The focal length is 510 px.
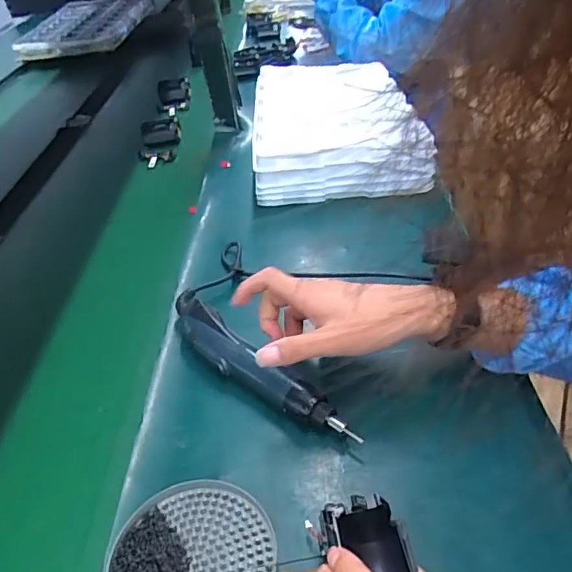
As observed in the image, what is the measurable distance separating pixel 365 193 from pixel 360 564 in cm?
51.1

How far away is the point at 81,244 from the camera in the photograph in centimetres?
92.5

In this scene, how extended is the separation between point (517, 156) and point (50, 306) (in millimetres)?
714

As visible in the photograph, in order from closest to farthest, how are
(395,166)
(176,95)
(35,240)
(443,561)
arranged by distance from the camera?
(443,561), (395,166), (35,240), (176,95)

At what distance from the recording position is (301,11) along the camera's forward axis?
142.9 centimetres

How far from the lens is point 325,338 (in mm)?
415

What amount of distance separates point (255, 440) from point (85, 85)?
1.214m

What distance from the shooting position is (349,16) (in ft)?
3.284

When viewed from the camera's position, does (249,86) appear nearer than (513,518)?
No

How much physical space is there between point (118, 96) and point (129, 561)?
3.454 feet

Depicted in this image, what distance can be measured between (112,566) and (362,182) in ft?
1.740

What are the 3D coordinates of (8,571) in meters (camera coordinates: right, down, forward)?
(-0.208, 0.214, 0.383)

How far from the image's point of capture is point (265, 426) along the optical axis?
0.453 meters

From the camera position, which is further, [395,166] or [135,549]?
[395,166]

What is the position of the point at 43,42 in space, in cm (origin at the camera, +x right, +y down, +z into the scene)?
(-68.0, -68.2, 143.0)

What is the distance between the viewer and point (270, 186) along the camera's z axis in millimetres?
693

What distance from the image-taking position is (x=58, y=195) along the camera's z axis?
939 mm

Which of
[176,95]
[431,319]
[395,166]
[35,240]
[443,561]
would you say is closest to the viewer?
[443,561]

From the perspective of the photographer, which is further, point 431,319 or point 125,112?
point 125,112

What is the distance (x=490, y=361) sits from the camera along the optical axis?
46.3cm

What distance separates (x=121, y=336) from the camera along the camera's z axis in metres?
0.571

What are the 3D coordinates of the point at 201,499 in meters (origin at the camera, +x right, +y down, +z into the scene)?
(-0.064, 0.163, 0.389)

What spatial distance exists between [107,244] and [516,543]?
1.876 ft
